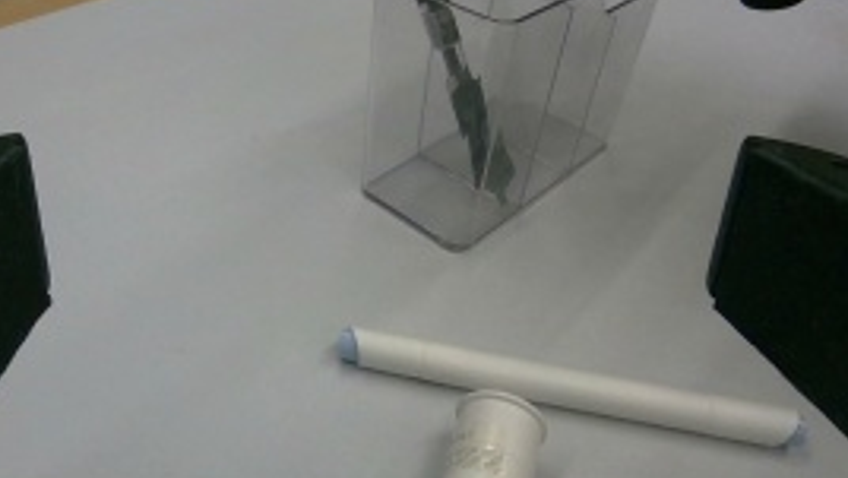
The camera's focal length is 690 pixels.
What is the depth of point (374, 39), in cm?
26.5
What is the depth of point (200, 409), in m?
0.222
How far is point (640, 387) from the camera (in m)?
0.222
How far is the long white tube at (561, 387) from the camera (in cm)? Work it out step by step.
True span: about 14.8 cm
Edge pixels: (338, 345), (798, 432)
Span in pixels = sqrt((798 - 338)^2 + (432 - 345)^2) = 468 px
Depth = focal length * true span / span in pixels = 690 * 14.8 / 468 = 21.8 cm
